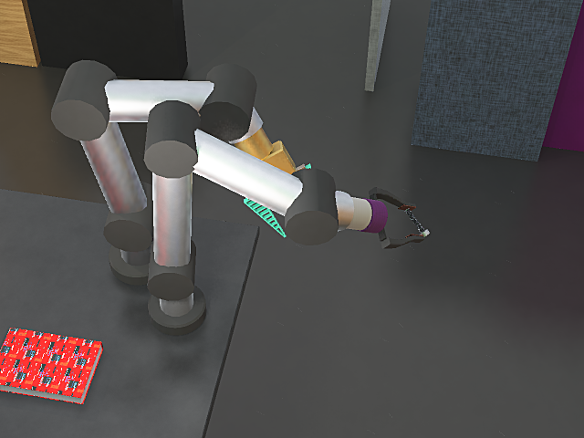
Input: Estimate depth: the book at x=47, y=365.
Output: That's 1.94 metres.
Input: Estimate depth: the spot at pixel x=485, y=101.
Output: That's 3.37 metres.
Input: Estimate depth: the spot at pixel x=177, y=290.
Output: That's 1.93 metres.
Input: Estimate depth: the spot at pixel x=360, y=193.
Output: That's 3.43 metres.
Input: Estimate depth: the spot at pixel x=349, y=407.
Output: That's 2.86 metres.
